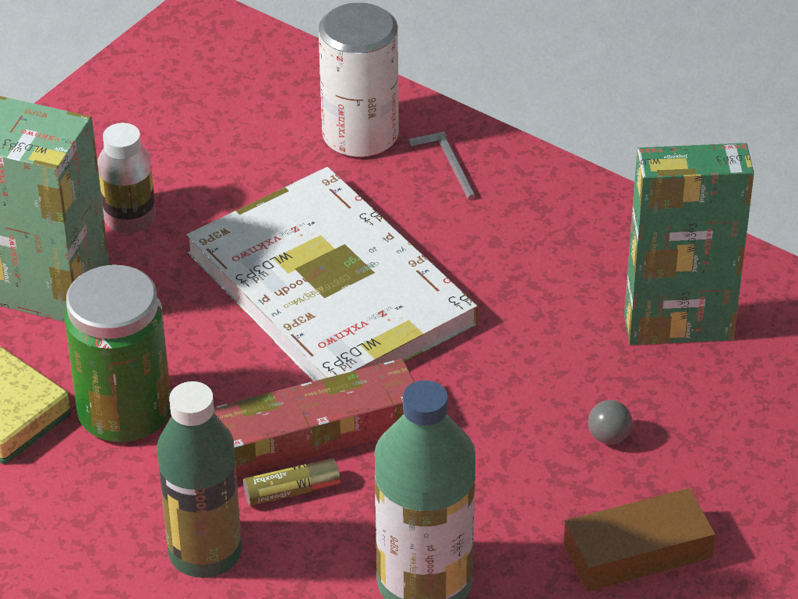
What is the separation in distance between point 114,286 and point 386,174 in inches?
14.09

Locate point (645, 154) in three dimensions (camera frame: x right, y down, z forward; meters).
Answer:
(0.185, -0.109, 1.917)

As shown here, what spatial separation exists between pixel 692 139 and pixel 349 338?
4.847 ft

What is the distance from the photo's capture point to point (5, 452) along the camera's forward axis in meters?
1.927

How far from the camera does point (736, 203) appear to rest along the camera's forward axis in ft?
6.309

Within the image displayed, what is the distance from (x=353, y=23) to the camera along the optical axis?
6.964 ft

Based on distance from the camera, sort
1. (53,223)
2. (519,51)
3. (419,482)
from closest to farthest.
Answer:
1. (419,482)
2. (53,223)
3. (519,51)

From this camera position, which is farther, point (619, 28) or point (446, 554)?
point (619, 28)

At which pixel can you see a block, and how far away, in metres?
(638, 539), 1.845 metres

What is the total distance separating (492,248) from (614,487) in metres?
0.275

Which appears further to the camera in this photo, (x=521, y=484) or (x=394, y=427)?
(x=521, y=484)

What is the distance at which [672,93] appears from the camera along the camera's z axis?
3462 millimetres

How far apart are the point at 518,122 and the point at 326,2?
1.221 feet

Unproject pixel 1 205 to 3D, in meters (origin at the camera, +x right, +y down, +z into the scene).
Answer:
(-0.307, -0.073, 1.975)

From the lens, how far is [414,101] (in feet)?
7.351

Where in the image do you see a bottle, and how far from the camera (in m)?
(425, 501), 1.743 m

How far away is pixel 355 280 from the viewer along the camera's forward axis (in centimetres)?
204.8

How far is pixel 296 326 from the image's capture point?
2.011 meters

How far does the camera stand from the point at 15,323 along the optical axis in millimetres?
2045
